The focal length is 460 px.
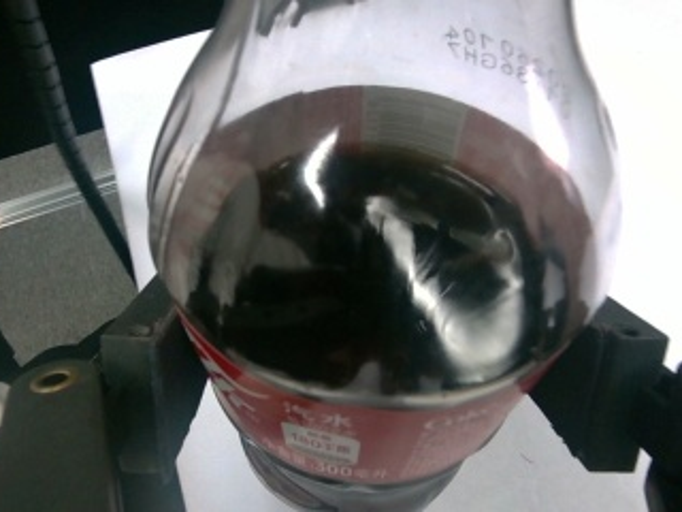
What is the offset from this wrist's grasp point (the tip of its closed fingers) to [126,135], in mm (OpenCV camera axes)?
(-156, -92, 209)

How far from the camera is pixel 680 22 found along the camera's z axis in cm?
35.2

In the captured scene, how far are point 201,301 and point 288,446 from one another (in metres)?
0.03

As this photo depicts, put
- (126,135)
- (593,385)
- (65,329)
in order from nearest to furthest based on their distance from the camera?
1. (593,385)
2. (126,135)
3. (65,329)

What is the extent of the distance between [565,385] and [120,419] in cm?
7.6

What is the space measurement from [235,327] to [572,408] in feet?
0.20

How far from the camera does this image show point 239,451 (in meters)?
0.18

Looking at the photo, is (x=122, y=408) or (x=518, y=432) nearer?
(x=122, y=408)

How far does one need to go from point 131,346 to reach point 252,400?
2.1cm

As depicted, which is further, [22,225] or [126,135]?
[22,225]

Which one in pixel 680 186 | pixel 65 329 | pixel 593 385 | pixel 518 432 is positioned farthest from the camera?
pixel 65 329

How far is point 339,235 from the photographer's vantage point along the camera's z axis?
5.9cm

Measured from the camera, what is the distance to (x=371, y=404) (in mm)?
57

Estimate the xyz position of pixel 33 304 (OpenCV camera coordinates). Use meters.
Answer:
(-0.865, 0.135, 1.249)

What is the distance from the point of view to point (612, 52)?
1.094 feet

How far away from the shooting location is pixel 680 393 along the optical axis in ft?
0.22

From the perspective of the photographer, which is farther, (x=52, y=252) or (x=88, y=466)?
(x=52, y=252)

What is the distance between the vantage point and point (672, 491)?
0.07 meters

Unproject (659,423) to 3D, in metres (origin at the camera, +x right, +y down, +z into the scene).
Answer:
(0.047, 0.025, 0.071)

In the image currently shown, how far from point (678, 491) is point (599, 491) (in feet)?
0.39

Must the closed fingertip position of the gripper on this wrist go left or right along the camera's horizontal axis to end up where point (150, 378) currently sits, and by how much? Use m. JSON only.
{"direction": "left", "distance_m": 0.032}

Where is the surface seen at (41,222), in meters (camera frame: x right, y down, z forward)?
(-0.966, -0.107, 1.437)

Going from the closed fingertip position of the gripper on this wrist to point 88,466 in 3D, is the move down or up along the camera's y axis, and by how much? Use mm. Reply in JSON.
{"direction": "down", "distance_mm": 18}

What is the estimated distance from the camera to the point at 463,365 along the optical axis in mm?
59

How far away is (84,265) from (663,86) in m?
1.40

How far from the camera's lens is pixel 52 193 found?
1.51 meters

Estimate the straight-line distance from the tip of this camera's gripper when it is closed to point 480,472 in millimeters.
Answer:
104
